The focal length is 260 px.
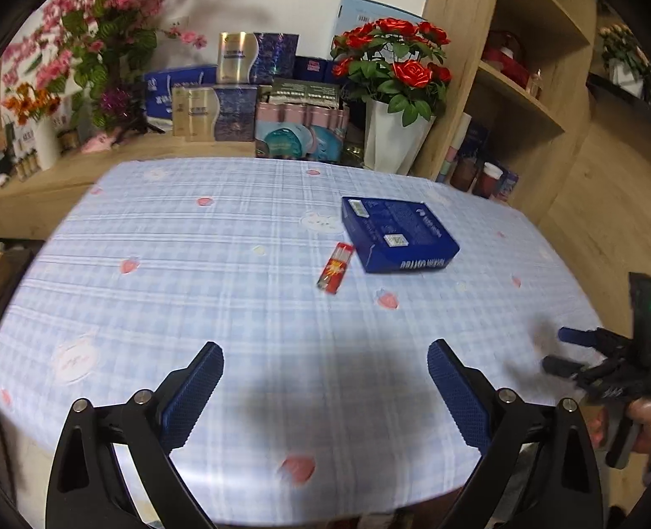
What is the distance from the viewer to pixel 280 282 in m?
0.29

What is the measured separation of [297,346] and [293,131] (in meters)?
0.45

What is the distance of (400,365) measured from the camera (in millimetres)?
240

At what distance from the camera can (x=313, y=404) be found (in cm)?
19.9

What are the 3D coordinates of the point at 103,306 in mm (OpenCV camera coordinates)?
(-250, 46, 209)

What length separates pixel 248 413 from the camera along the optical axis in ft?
0.59

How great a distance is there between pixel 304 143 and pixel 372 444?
0.55 metres

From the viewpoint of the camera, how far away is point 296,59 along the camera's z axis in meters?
0.57

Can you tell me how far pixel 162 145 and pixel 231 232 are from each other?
525 millimetres

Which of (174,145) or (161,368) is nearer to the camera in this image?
(161,368)

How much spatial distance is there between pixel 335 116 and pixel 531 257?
551 mm

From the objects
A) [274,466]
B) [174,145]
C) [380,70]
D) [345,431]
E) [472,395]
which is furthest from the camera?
[174,145]

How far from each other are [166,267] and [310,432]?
239 millimetres

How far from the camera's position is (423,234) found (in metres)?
0.34

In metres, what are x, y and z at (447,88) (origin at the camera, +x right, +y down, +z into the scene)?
(0.300, -0.433, 0.473)

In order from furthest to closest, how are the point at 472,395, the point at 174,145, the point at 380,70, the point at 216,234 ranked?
the point at 174,145, the point at 380,70, the point at 216,234, the point at 472,395

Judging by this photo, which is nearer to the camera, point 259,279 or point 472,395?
point 472,395

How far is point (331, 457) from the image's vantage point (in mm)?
167

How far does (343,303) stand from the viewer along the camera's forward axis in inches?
11.18

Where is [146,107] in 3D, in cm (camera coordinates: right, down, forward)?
(-59.8, -53.0, 58.9)

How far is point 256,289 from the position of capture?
0.27 metres

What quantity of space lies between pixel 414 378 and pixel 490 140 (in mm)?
1023

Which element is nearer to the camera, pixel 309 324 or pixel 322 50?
pixel 309 324
